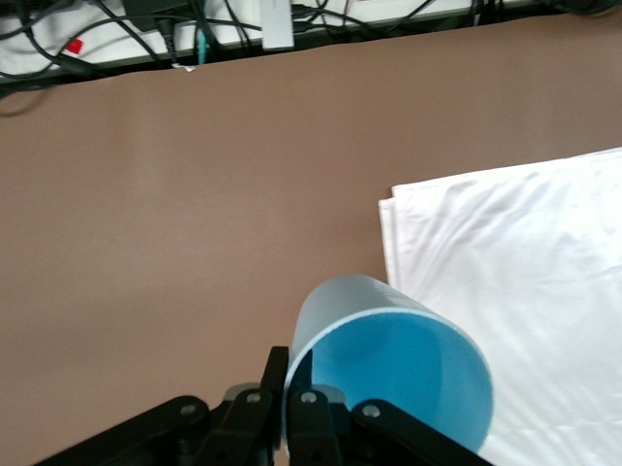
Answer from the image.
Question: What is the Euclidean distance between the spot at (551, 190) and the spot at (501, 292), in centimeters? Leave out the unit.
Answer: 14.6

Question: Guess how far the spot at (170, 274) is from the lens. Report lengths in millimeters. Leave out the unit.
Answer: 488

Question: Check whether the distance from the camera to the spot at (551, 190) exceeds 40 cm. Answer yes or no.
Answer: Yes.

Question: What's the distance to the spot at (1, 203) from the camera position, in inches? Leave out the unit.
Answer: 19.2

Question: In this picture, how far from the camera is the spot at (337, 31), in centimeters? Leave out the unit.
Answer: 49.6

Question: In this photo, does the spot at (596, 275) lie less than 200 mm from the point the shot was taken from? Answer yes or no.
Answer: No.

